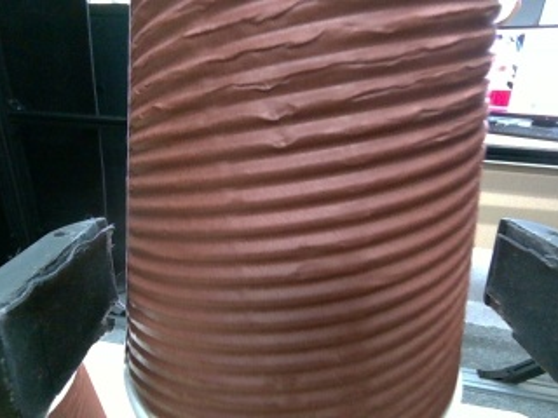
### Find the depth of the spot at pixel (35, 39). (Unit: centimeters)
The spot at pixel (35, 39) sits about 115.3 centimeters away.

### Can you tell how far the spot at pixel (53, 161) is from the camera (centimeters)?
It's 130.5 centimeters away.

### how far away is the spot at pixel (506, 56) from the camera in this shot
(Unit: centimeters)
161.9 centimeters.

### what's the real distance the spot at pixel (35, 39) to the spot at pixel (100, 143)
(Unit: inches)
Somewhere around 14.5 inches.

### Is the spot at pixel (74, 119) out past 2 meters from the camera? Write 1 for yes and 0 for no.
0

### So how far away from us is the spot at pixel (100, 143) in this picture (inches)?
The depth is 48.1 inches.

